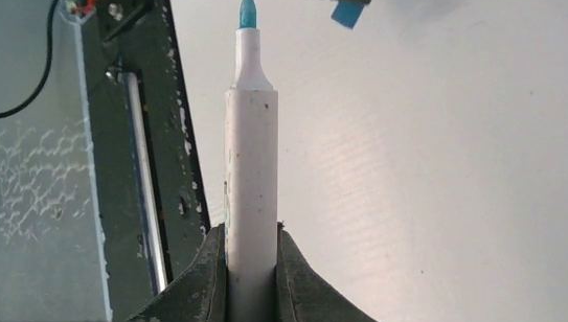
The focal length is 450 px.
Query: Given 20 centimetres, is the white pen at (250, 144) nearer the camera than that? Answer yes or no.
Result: yes
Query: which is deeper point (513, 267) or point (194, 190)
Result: point (194, 190)
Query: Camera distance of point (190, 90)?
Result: 34.5 centimetres
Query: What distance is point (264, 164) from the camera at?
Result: 10.1 centimetres
